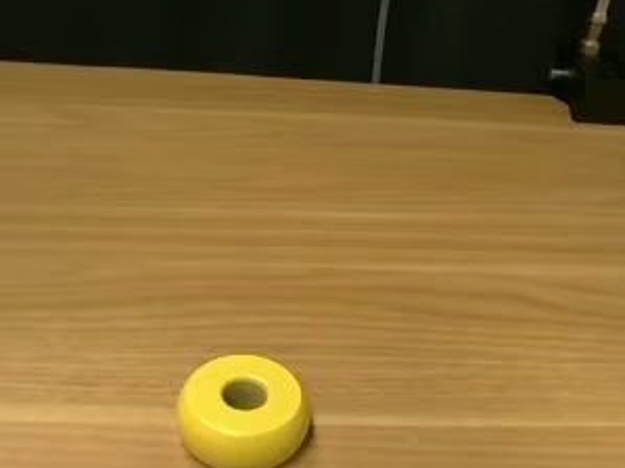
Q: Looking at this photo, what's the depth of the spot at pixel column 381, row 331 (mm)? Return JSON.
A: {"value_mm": 365}
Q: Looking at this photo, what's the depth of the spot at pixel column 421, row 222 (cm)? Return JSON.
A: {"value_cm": 44.9}
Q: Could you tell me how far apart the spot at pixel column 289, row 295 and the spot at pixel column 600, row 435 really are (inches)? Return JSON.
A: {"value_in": 5.8}
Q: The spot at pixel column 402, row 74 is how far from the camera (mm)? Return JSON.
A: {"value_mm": 688}
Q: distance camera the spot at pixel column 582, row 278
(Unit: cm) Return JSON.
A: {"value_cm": 41.6}
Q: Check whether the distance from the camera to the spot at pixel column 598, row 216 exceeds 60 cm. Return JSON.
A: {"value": false}
